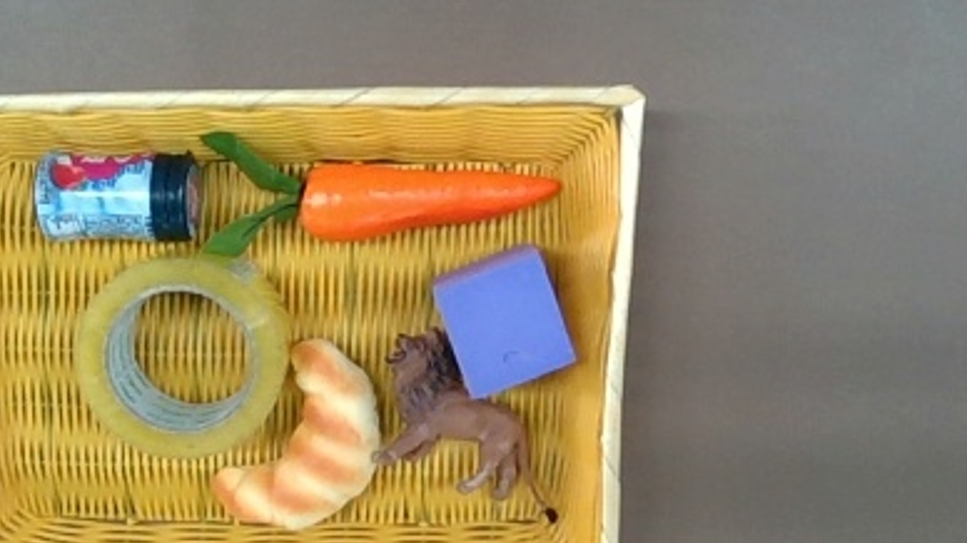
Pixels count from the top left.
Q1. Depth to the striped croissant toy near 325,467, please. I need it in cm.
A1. About 53.8 centimetres.

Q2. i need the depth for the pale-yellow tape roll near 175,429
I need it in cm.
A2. Approximately 52.5 centimetres.

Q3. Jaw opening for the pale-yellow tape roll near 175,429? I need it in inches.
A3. I'd say 4.4 inches.

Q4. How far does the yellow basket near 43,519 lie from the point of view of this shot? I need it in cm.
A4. About 58.1 centimetres.

